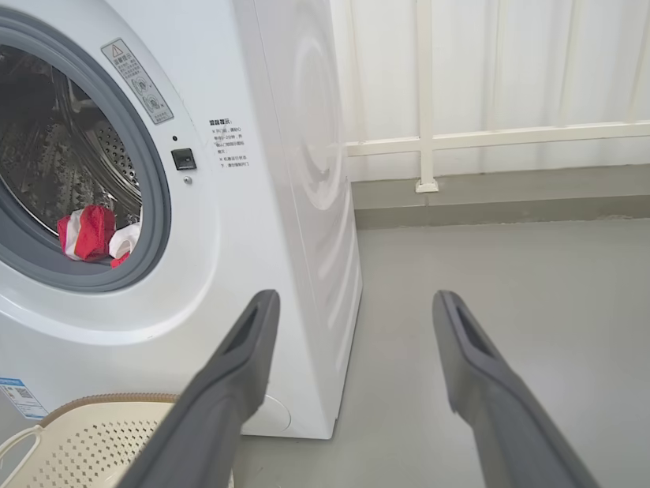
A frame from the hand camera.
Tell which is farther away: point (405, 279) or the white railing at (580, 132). the white railing at (580, 132)
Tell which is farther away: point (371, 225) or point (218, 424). point (371, 225)
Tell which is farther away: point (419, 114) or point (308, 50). point (419, 114)
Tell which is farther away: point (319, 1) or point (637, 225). point (637, 225)
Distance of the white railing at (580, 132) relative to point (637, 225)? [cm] roughly 30.8 cm
